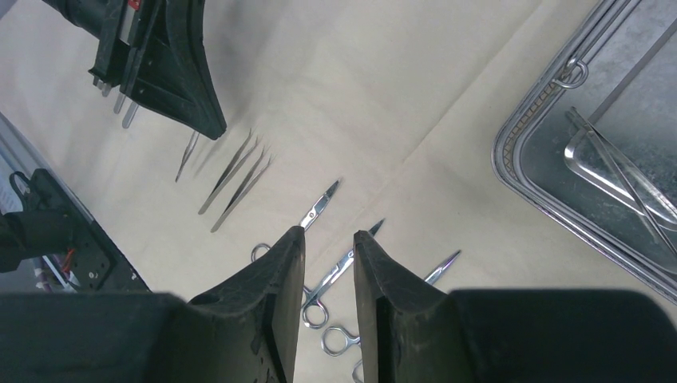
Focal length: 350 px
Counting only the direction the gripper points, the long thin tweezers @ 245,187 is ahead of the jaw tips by 6.3 inches.
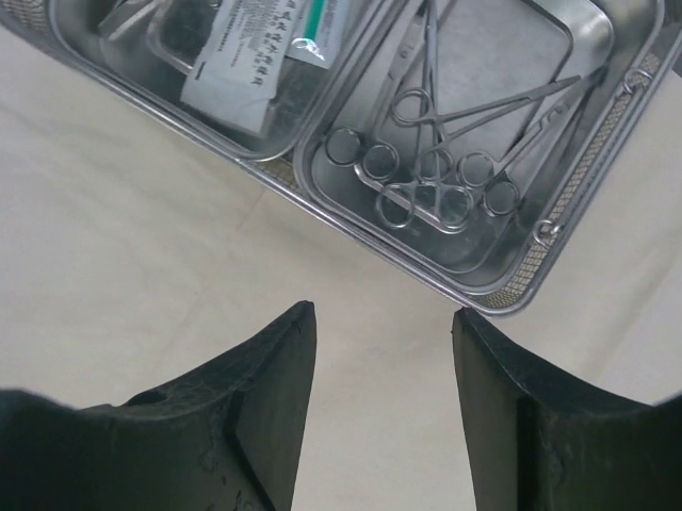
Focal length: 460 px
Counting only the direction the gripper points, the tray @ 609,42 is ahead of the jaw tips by 10.4 inches.
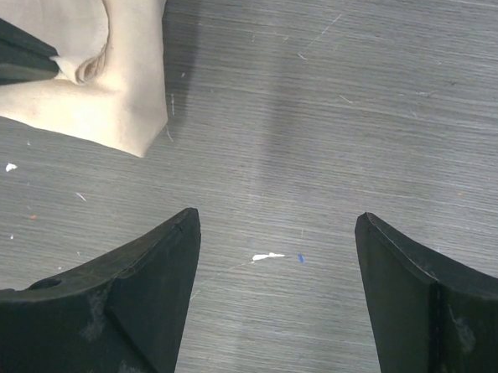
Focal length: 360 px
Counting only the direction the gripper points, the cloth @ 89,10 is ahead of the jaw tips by 4.9 inches.
